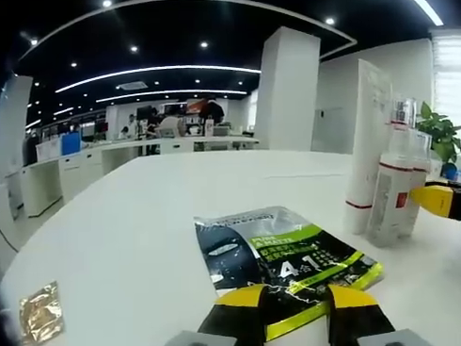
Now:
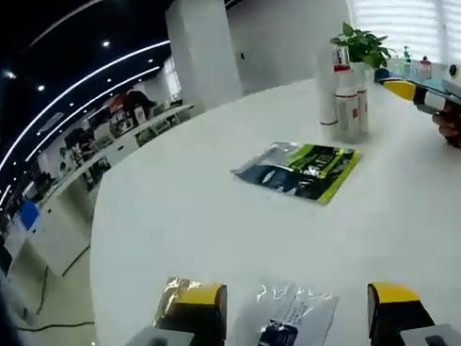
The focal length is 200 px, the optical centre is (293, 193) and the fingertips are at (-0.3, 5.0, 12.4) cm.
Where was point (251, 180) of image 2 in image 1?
[202, 244]
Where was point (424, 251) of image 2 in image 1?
out of view
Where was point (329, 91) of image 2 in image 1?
[372, 154]
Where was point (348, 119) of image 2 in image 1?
[387, 206]
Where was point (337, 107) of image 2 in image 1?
[376, 183]
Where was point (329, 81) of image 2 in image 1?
[375, 138]
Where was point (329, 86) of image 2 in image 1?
[374, 145]
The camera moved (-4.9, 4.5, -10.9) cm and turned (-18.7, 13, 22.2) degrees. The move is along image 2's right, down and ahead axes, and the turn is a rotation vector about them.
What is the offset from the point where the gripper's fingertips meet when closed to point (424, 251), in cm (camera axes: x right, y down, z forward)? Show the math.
In image 1: out of view, so can't triangulate
Depth by eye ≈ 13.3 cm
Right of the camera ≈ 10.8 cm
Down from the camera ≈ 4.7 cm
Offset = (right, down, depth) - fingertips = (10.8, 4.7, 13.3) - (-0.3, 5.0, 12.4) = (11.1, -0.3, 0.9) cm
Between the fingers? no
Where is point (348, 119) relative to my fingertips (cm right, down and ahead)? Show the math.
In image 1: (387, 206)
Lens distortion: small
Without the rotation = (387, 206) rotated by (18.7, -13, -22.2) degrees = (326, 114)
Shift in x = 326 - 348 = -22 px
Pixels from centre = 326 - 293 = 33 px
Depth = (focal length · move right - pixels from centre · move ahead) / shift = (200 · (-4.9) - 33 · (-10.9)) / (-22) = (-980 - (-359.7)) / (-22) = -620.3 / (-22) = 28.2 cm
Right of the camera ≈ 8.4 cm
Down from the camera ≈ -11.3 cm
Offset = (right, down, depth) - fingertips = (8.4, -11.3, 28.2) - (-0.3, 5.0, 12.4) = (8.7, -16.3, 15.8) cm
Between the fingers? no
